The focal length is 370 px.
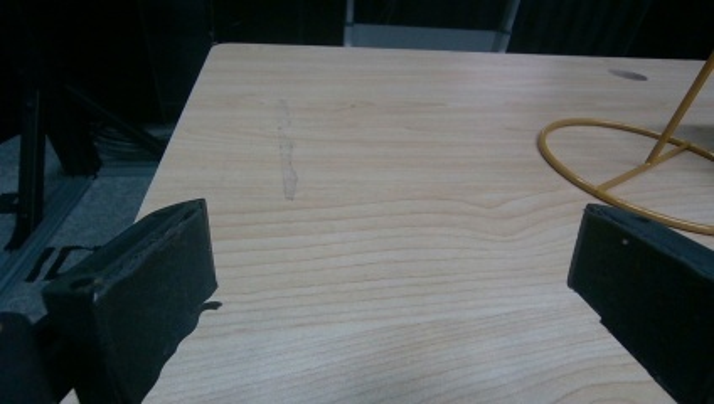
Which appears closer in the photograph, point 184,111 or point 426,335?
point 426,335

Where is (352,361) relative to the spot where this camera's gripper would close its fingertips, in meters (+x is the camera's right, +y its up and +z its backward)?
(-0.011, -0.053, -0.026)

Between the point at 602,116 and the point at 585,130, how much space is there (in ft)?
0.17

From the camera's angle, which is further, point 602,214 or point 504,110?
point 504,110

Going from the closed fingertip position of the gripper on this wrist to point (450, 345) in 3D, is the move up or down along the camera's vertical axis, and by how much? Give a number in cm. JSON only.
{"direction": "down", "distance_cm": 5.1}

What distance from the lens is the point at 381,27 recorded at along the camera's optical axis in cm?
166.5

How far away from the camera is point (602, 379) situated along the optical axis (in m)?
0.14

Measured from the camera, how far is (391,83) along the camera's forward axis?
396mm

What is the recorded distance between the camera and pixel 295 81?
1.233 ft

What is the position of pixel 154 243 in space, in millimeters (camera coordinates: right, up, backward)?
(-37, -7, -67)

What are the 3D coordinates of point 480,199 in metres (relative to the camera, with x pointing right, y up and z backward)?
(0.078, 0.002, -0.232)

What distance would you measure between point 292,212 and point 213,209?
44mm

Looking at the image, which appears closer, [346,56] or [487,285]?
[487,285]

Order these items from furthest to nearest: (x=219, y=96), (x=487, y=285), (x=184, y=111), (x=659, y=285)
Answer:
(x=219, y=96), (x=184, y=111), (x=487, y=285), (x=659, y=285)

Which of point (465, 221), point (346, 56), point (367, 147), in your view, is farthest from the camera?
point (346, 56)

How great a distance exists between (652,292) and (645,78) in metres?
0.57

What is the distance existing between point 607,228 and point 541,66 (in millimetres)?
501

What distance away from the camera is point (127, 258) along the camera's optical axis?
0.06 m

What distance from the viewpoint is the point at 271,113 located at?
0.31 m

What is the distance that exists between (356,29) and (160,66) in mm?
834

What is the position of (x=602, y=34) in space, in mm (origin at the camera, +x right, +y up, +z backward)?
(1405, 966, -2081)

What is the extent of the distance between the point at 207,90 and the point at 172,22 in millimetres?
1146

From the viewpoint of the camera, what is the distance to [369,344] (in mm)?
146

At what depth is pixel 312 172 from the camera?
0.795ft

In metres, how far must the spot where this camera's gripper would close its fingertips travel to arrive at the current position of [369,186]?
0.12

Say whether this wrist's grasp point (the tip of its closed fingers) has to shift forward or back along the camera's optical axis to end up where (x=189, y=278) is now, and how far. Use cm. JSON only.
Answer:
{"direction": "back", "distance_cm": 3.7}

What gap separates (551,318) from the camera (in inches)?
6.38
